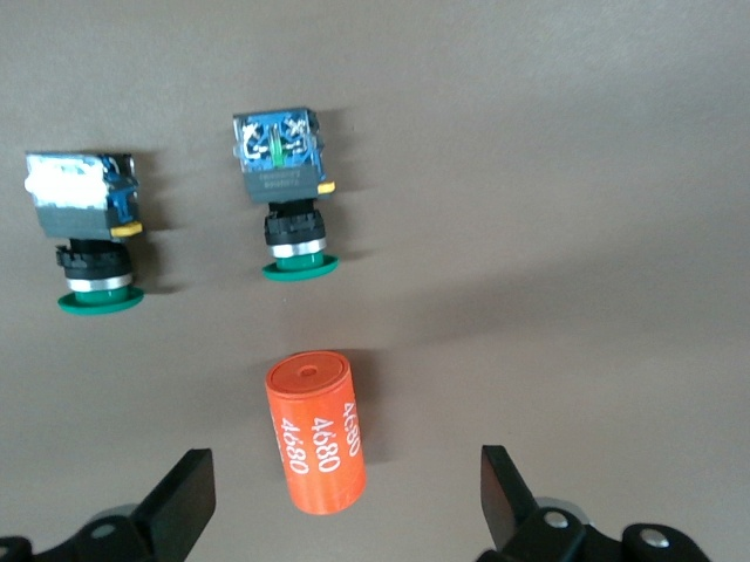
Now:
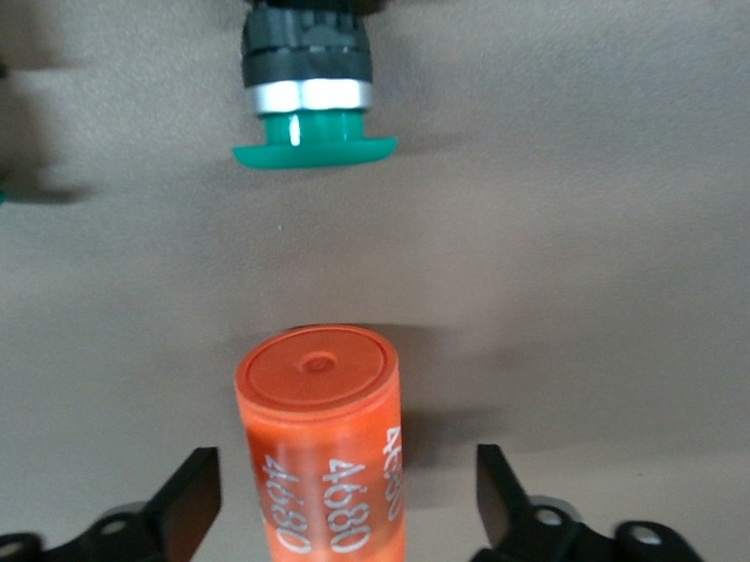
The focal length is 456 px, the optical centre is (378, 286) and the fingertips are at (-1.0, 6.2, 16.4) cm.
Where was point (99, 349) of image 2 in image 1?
[184, 370]
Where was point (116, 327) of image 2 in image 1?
[195, 357]
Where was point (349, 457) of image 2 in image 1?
[324, 417]
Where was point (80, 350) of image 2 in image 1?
[173, 372]
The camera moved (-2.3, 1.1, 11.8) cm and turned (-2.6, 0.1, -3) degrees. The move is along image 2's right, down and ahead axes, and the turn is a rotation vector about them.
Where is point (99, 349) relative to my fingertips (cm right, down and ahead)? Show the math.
In image 1: (184, 370)
Lens distortion: small
With the camera's turn undone = (184, 370) rotated by (2.6, -0.1, 3) degrees = (181, 339)
Parallax in x = 181 - 99 = 82 px
Pixels from centre = 181 - 378 = -197 px
Depth = (focal length · move right - pixels from centre · move ahead) / parallax = (456 · (-2.3) - (-197) · 11.8) / 82 = (-1048.8 - (-2324.6)) / 82 = 1275.8 / 82 = 15.6 cm
Right of the camera = (x - centre x) · depth / focal length = (99 - 378) · 15.6 / 456 = -9.5 cm
Down from the camera = (y - centre y) · depth / focal length = (349 - 286) · 15.6 / 456 = 2.2 cm
Offset = (right, down, depth) - fingertips = (-9.5, 2.2, 15.6) - (-1.0, 6.2, 16.4) = (-8.5, -4.0, -0.8) cm
Would closing now pinch that exact spot? no
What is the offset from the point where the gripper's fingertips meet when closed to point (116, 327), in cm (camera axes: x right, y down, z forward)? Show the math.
In image 1: (195, 357)
Lens distortion: small
With the camera's turn undone = (195, 357) rotated by (2.6, -0.1, 3) degrees = (192, 326)
Parallax in x = 192 - 116 = 76 px
Pixels from centre = 192 - 378 = -186 px
Depth = (focal length · move right - pixels from centre · move ahead) / parallax = (456 · (-2.3) - (-186) · 11.8) / 76 = (-1048.8 - (-2194.8)) / 76 = 1146 / 76 = 15.1 cm
Right of the camera = (x - centre x) · depth / focal length = (116 - 378) · 15.1 / 456 = -8.7 cm
Down from the camera = (y - centre y) · depth / focal length = (327 - 286) · 15.1 / 456 = 1.4 cm
Offset = (right, down, depth) - fingertips = (-8.7, 1.4, 15.1) - (-1.0, 6.2, 16.4) = (-7.7, -4.8, -1.3) cm
Would closing now pinch that exact spot? no
